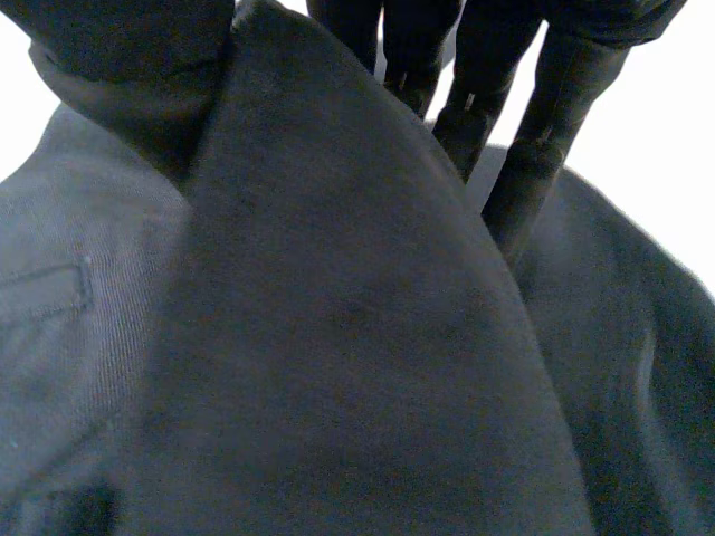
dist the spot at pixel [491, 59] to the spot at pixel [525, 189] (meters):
0.037
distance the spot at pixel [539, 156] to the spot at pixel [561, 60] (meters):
0.025
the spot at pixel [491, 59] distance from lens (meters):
0.119
